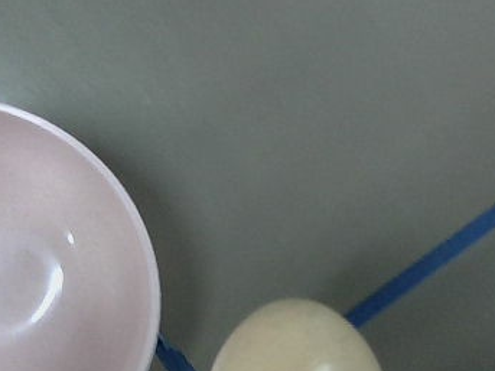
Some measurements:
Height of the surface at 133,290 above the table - 0.038 m.
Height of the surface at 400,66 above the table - 0.000 m.
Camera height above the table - 0.310 m.
